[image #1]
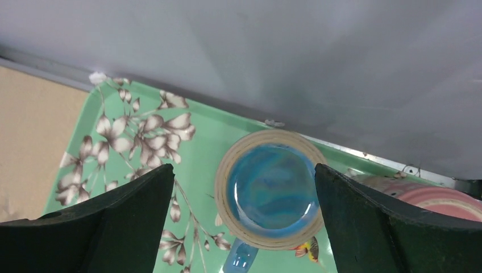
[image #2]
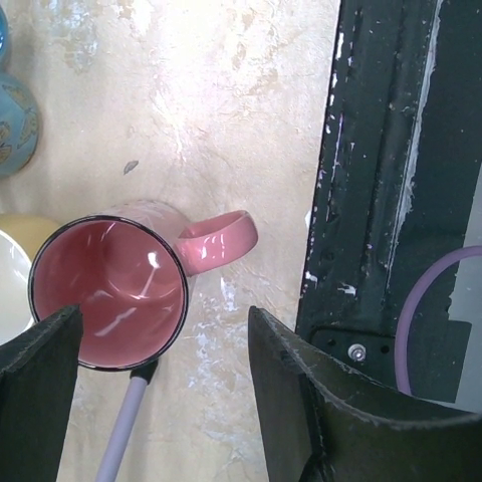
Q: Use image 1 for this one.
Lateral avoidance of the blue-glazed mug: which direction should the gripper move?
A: Left.
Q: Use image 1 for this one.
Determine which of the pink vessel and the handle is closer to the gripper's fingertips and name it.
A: The handle.
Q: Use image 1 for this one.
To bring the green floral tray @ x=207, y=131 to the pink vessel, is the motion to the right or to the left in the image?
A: Right.
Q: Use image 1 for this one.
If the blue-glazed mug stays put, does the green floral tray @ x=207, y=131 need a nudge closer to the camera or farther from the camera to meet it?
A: Closer.
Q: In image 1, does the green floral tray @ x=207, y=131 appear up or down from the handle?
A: Up.
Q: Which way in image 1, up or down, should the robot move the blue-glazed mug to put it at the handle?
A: Down.
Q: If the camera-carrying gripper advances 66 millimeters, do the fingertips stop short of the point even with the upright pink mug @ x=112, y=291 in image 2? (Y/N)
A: Y.
